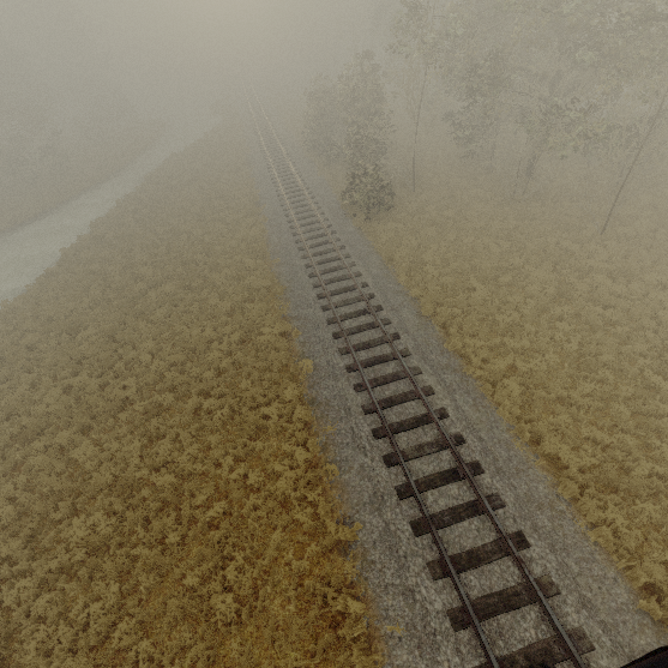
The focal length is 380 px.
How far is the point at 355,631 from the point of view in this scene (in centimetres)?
874

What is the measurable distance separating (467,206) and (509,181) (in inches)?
155

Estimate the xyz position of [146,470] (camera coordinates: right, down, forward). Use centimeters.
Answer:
(-628, 456, 1274)

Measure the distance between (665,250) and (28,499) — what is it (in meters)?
27.7

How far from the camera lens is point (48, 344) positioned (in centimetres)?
1871

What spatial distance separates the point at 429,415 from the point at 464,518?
10.6 feet

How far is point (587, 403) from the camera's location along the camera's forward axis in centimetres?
1266

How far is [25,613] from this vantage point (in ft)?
33.3

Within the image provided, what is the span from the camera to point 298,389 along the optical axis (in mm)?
14391

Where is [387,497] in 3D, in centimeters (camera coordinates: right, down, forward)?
(147, 448, 1069)

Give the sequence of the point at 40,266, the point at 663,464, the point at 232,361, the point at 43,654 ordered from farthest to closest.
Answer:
the point at 40,266
the point at 232,361
the point at 663,464
the point at 43,654

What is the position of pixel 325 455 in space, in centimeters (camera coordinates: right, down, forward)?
(-28, 381, 1218)

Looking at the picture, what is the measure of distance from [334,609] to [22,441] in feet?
42.6

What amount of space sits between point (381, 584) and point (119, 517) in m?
8.07

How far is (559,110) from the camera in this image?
60.6 ft

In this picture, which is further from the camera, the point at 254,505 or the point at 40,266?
the point at 40,266

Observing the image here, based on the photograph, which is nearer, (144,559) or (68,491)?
(144,559)

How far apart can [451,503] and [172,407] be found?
10.8m

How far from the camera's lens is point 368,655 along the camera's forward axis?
8428 millimetres

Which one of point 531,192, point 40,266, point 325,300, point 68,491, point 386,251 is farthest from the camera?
point 40,266

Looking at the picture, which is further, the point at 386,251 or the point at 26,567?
the point at 386,251

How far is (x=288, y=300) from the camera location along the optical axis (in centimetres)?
1867
